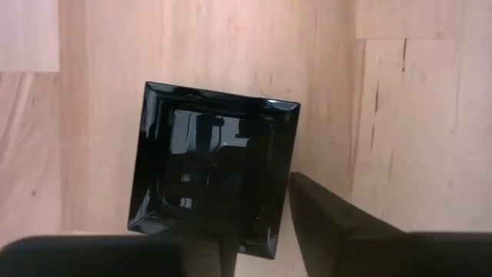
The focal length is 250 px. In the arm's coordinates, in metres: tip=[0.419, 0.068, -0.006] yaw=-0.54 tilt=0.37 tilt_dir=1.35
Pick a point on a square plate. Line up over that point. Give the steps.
Square plate: at (211, 166)
Going straight down, the gripper lands at: (267, 182)
Gap right in the picture ≈ -0.023 m
Gap up in the picture ≈ 0.007 m
Picture right, in the arm's axes = (cos(yaw), sin(yaw)) = (cos(-0.54), sin(-0.54)) = (0.858, -0.514)
Picture up, in the arm's axes = (-sin(yaw), cos(yaw)) = (0.514, 0.858)
Move = gap right · picture right + gap up · picture up = -0.023 · (0.858, -0.514) + 0.007 · (0.514, 0.858) = (-0.016, 0.018) m
New position = tip + move = (0.419, 0.068) + (-0.016, 0.018) = (0.403, 0.086) m
Length of the move = √((-0.016)² + 0.018²) = 0.024 m
Lined up before moving (within 0.02 m)? 0.024 ≥ 0.02, so no
